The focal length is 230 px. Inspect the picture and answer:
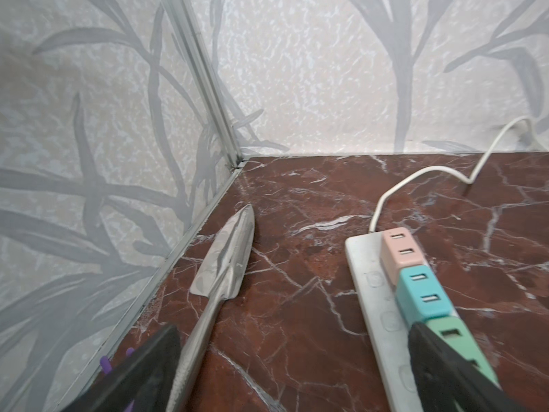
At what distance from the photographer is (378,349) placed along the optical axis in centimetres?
19.4

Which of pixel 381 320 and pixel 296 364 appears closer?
pixel 381 320

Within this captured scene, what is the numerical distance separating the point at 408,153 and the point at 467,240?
0.24 metres

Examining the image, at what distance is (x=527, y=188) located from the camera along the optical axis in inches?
12.01

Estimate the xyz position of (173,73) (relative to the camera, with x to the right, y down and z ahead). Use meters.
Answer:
(-0.189, -0.236, 0.455)

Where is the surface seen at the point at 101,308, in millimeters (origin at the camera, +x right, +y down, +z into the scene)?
(-252, 140, 363)

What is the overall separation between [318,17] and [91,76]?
0.35 meters

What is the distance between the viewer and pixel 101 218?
1.182 ft

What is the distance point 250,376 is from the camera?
0.23 m

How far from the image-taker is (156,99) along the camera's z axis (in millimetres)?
428

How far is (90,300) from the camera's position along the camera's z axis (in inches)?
13.83

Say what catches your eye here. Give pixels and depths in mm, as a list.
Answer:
- white strip [364, 263]: 254 mm
- floor [322, 320]: 254 mm

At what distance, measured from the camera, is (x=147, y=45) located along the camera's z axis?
409mm

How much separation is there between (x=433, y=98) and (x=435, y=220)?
22.6 cm

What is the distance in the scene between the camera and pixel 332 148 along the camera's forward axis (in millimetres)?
516

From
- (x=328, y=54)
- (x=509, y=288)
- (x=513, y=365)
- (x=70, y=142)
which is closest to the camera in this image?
(x=513, y=365)

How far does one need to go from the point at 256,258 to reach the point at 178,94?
342 millimetres

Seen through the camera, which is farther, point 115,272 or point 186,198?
point 186,198
